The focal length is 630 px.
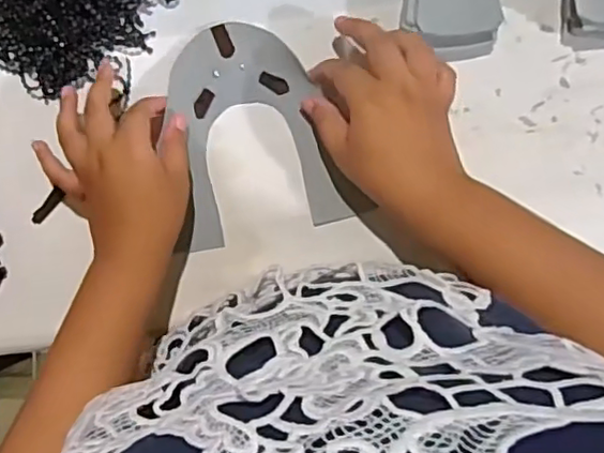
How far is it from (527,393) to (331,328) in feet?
0.29

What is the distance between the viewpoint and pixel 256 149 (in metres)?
0.47

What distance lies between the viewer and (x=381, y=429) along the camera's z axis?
206 millimetres

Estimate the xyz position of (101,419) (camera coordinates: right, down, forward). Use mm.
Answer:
(-76, 72, 234)

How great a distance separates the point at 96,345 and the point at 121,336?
0.052ft

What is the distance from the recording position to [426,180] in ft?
1.36

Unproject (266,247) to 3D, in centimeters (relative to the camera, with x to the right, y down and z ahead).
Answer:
(-3.0, 1.4, 47.2)

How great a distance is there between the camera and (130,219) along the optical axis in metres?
0.39

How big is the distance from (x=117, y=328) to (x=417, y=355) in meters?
0.19

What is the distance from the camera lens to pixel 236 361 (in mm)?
262

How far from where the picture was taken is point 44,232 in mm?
463

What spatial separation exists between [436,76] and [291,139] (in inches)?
4.18

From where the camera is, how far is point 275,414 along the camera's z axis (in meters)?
0.22

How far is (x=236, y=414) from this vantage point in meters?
0.22

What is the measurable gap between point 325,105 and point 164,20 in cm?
13.9

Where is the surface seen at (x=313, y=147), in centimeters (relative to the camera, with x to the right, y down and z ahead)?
(0.4, -5.9, 47.5)

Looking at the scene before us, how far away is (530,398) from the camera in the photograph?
214 mm
